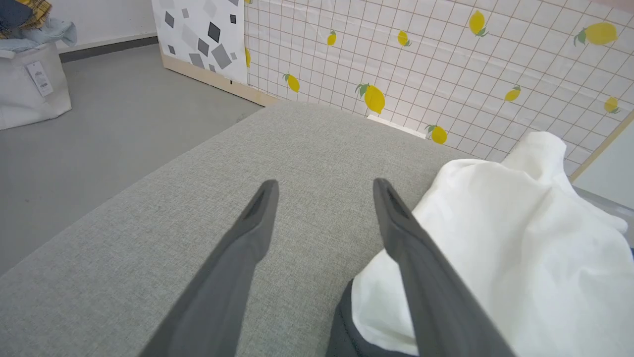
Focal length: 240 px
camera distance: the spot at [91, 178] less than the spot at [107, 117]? Yes
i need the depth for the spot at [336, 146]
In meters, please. 0.337 meters
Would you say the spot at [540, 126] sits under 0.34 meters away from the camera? No
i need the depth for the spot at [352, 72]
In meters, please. 0.883 meters
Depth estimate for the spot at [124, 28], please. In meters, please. 1.390 meters
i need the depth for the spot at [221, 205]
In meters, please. 0.235 meters
